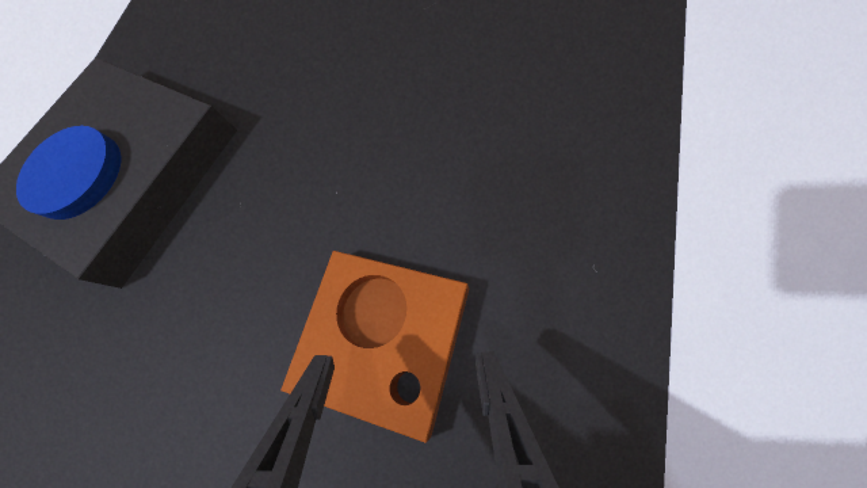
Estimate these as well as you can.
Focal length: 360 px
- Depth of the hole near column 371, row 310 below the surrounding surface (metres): 0.008 metres
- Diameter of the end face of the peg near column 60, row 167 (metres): 0.051 metres
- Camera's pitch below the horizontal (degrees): 69 deg
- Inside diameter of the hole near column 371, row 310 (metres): 0.031 metres
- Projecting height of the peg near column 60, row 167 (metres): 0.008 metres
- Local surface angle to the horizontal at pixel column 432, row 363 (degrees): 0 deg
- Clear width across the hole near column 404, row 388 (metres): 0.012 metres
